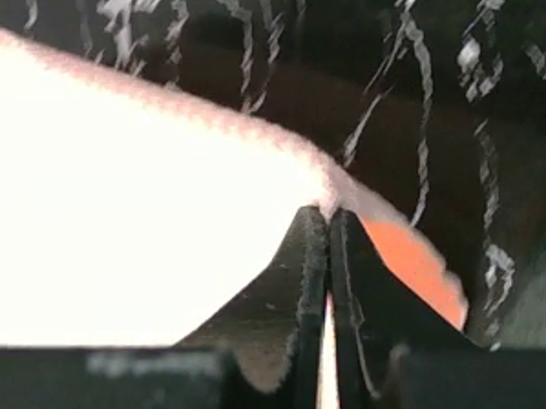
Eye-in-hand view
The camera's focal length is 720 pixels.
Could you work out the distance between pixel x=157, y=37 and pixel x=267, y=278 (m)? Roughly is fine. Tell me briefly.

Estimated: 0.23 m.

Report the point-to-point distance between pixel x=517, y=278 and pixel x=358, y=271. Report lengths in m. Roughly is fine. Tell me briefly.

Estimated: 0.15 m.

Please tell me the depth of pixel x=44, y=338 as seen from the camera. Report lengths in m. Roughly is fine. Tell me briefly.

0.35 m or so.

